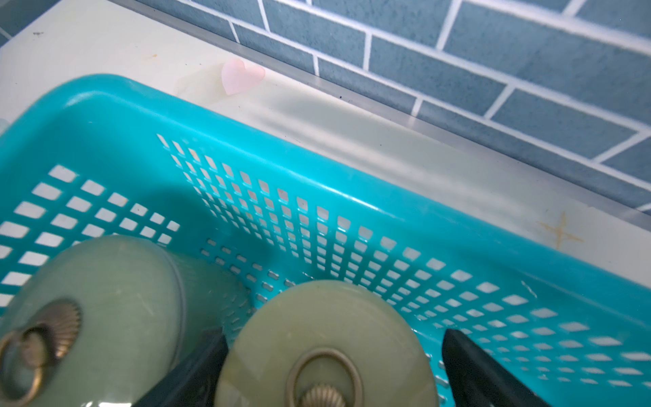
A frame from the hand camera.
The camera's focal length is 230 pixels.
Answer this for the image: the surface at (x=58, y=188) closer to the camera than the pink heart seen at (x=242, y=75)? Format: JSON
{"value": true}
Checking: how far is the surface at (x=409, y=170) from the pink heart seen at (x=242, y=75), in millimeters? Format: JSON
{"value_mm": 221}
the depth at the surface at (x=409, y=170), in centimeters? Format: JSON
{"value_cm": 22.1}
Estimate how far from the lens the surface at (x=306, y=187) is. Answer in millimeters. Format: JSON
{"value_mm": 100}
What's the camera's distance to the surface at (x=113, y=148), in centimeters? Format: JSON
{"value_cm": 13.1}
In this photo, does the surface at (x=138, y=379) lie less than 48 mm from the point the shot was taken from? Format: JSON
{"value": false}
